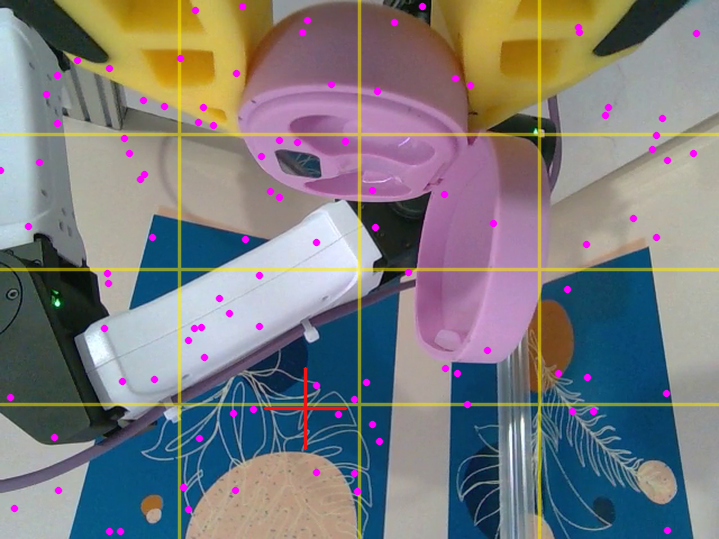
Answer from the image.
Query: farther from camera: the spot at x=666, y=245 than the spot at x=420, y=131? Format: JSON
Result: {"estimate": true}
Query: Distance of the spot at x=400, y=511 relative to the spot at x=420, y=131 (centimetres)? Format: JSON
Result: {"estimate_cm": 72.9}
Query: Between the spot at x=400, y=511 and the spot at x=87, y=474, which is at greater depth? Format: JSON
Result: {"estimate": "spot at x=400, y=511"}
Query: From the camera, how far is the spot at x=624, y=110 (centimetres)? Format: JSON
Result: {"estimate_cm": 55.0}
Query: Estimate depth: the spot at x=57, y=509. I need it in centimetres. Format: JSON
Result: {"estimate_cm": 53.1}
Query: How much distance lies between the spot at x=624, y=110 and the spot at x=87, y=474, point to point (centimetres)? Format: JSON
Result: {"estimate_cm": 81.7}
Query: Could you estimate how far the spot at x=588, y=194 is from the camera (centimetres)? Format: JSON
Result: {"estimate_cm": 74.6}
